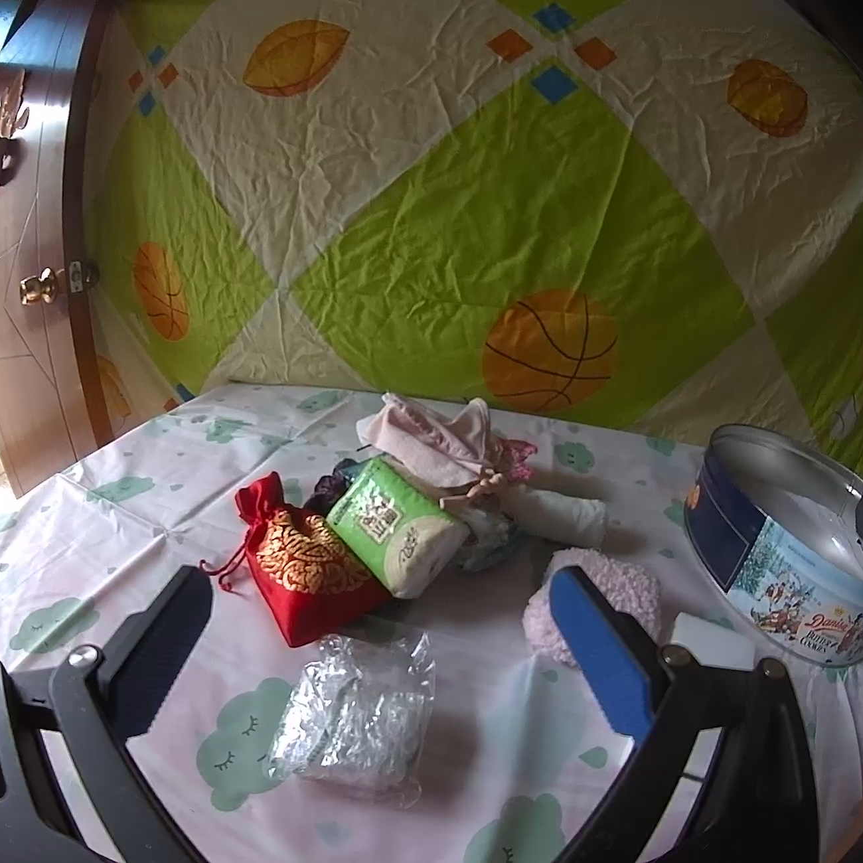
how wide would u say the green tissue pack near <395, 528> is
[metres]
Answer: 0.049 m.
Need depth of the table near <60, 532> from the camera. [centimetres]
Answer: 25.4 cm.
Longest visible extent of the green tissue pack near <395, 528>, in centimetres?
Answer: 7.0 cm.
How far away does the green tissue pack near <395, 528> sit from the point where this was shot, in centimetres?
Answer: 20.8 cm.
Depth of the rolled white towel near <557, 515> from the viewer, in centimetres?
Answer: 24.7 cm.
